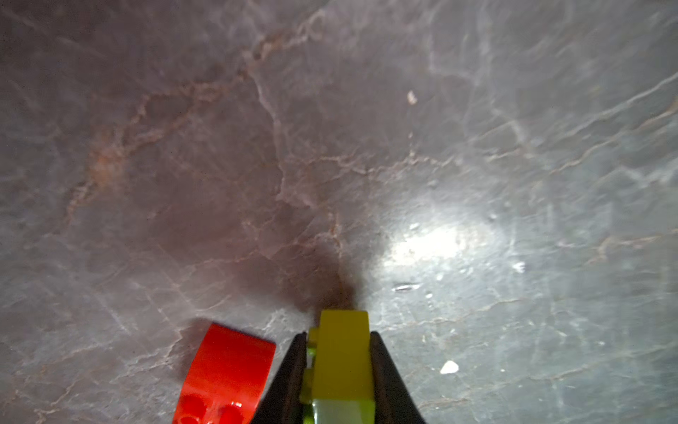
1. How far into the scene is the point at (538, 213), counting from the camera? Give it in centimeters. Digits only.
9.2
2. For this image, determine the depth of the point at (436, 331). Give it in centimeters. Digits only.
11.2
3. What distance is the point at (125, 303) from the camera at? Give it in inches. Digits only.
4.2
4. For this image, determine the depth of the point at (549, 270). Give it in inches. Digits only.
4.0
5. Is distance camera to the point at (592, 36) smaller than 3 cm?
No
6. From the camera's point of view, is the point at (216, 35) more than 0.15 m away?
No
